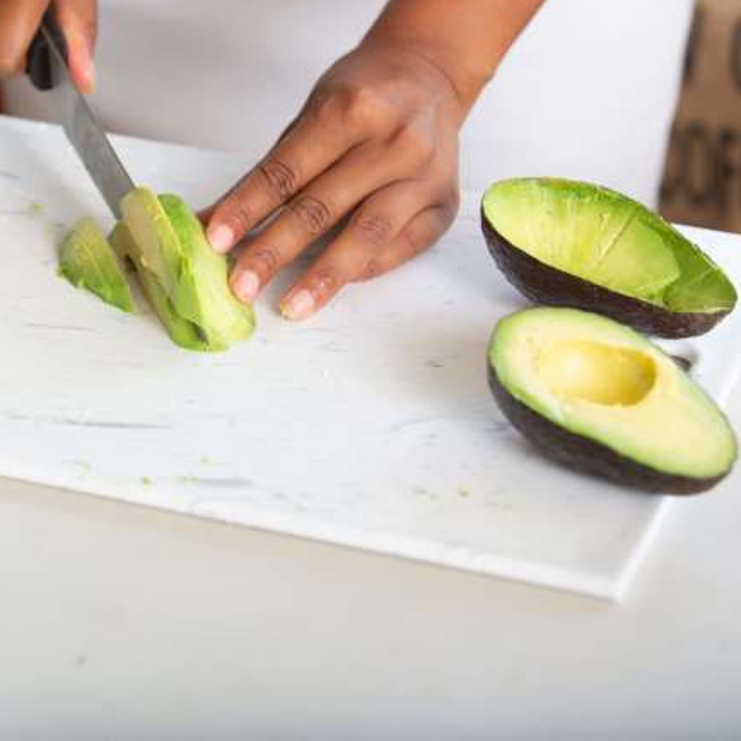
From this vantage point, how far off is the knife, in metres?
1.24 m
